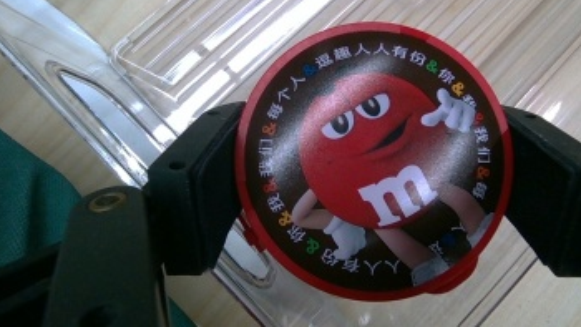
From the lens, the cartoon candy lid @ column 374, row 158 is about 3.0 in away.
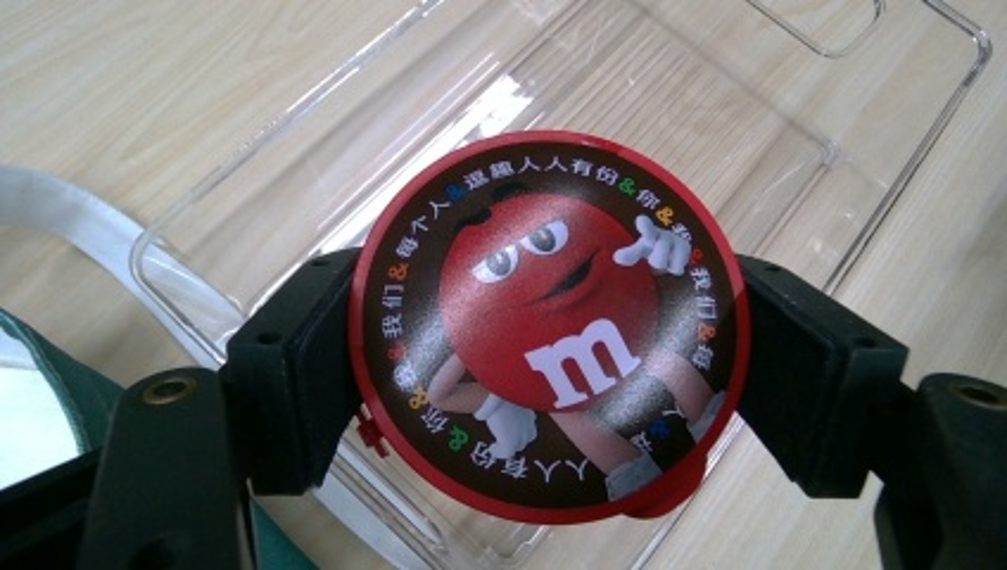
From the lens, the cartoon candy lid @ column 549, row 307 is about 3.1 in away.
